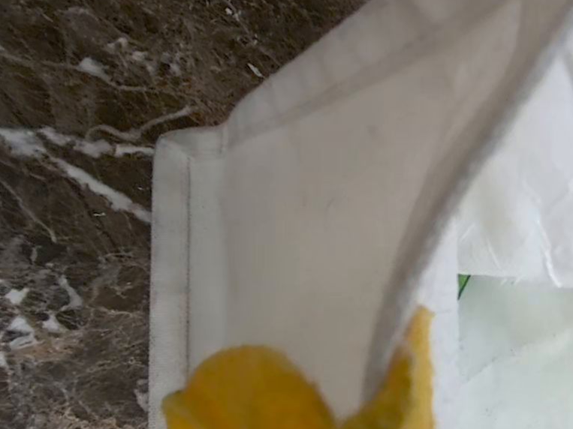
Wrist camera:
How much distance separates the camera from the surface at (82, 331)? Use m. It's roughly 0.232 m from the lens.
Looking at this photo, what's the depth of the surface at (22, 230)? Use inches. Somewhere near 9.2 in.
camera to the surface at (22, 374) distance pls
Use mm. Roughly 225 mm.
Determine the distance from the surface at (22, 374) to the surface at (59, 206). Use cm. ~6.4 cm
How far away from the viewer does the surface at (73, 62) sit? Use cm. It's 25.0 cm away.
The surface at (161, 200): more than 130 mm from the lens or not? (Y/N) Y
